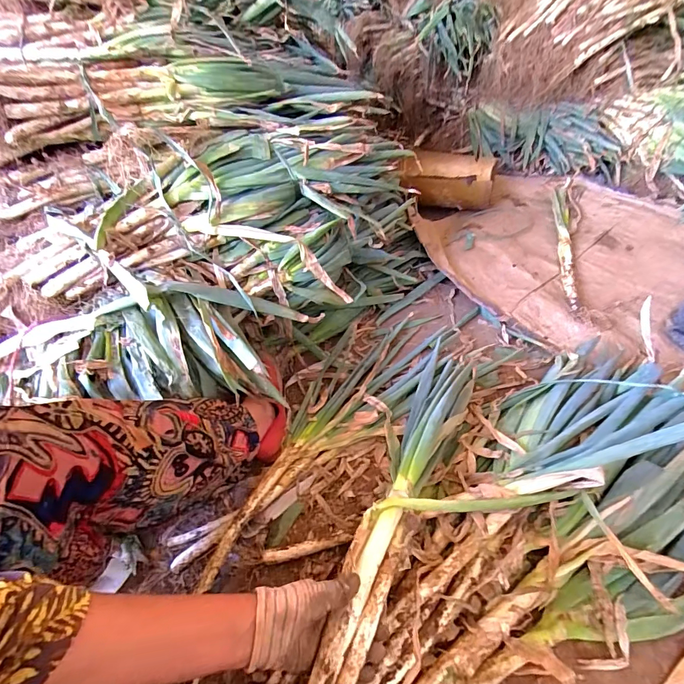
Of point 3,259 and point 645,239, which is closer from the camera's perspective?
point 3,259

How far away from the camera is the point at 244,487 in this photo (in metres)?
0.736

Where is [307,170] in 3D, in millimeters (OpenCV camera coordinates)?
(-74, -362, 814)

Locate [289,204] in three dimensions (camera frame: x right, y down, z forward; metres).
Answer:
(-0.109, -0.287, 0.806)

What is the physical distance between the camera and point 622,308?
0.979 metres

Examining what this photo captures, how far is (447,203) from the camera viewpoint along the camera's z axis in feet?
4.435

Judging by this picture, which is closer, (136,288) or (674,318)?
(136,288)

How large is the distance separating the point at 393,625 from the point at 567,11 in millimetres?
1952

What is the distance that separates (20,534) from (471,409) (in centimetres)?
69.4

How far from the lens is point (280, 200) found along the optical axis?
0.787 meters

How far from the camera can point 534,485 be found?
0.548 metres

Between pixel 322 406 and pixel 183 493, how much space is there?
30.8 cm

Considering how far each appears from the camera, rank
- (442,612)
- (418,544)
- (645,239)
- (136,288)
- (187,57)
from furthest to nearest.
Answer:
(645,239) > (187,57) > (136,288) > (418,544) > (442,612)

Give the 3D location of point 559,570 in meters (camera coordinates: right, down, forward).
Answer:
(0.307, 0.322, 0.545)

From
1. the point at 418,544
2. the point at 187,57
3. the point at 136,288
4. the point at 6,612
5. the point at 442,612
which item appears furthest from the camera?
the point at 187,57

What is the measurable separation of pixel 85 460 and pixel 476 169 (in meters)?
1.547

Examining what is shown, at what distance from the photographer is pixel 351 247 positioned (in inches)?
35.30

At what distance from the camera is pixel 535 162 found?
156.1 cm

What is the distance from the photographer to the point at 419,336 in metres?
0.974

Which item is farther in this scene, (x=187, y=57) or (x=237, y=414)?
(x=187, y=57)

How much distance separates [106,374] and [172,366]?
0.110 meters

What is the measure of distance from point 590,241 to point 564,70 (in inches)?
28.85

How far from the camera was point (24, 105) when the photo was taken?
28.23 inches
